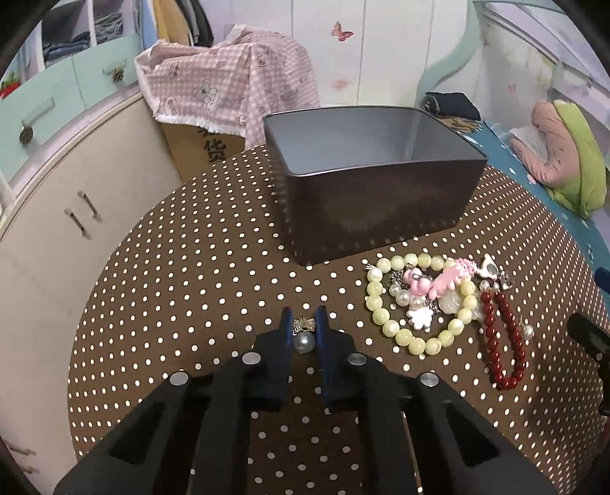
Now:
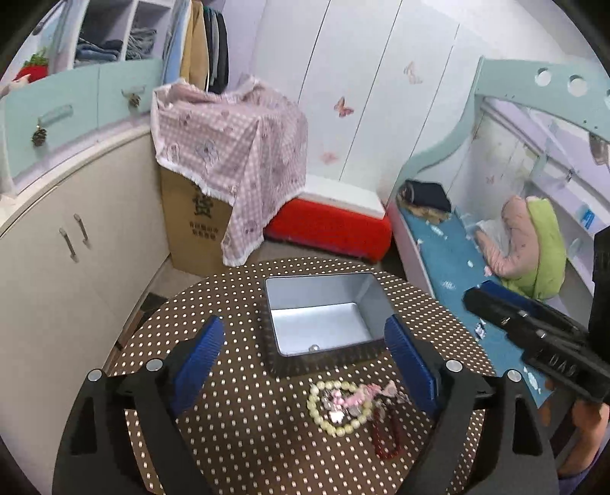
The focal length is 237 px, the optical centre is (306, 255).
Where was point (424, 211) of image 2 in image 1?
[453, 120]
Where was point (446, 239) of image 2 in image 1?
[482, 147]
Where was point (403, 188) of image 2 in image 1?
[426, 101]
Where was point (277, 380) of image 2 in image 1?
[309, 267]
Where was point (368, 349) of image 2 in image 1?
[447, 188]
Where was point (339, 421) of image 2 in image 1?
[427, 326]
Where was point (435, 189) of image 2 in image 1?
[459, 97]
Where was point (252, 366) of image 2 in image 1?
[265, 252]
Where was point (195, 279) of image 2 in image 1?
hidden
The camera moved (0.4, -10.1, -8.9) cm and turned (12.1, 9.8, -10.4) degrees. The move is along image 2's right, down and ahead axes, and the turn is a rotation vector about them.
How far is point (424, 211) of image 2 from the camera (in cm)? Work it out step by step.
In image 1: (453, 120)
Lens distortion: too large to triangulate
Estimated depth ≈ 130.5 cm
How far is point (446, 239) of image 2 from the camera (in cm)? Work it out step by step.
In image 1: (482, 147)
Lens distortion: too large to triangulate
Estimated depth ≈ 121.0 cm
